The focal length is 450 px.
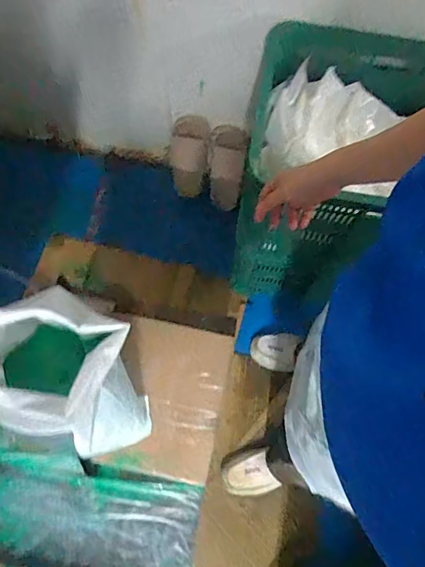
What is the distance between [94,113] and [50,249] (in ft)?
1.431

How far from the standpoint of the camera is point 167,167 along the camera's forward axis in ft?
4.120

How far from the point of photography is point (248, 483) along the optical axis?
108.8 centimetres

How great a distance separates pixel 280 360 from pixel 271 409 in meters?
0.129

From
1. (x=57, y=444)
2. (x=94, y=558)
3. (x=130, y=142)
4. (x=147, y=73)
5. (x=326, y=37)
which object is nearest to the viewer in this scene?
(x=57, y=444)

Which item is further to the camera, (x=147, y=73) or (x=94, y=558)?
(x=147, y=73)

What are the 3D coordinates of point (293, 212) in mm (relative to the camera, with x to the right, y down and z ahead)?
(117, -101, 644)

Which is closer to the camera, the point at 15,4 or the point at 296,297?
the point at 15,4

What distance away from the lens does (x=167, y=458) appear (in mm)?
664

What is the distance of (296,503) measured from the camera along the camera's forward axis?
43.11 inches

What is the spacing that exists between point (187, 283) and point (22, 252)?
47.4cm

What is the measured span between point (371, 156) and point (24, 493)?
635 millimetres

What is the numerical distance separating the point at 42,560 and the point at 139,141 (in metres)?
1.144

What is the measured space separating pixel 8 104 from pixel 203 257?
0.704 metres

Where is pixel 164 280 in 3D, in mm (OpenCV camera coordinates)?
(-142, -9, 1344)

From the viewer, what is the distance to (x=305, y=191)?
56.1cm

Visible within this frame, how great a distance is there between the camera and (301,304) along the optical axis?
1243 mm

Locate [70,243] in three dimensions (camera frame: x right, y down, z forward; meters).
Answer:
(-0.400, -0.112, 1.266)

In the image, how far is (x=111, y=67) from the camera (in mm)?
1197

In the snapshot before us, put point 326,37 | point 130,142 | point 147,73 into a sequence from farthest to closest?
1. point 130,142
2. point 147,73
3. point 326,37

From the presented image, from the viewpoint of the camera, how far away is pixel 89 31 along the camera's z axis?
1.013 metres

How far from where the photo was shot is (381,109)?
0.952 metres

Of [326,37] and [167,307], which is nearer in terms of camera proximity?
[326,37]
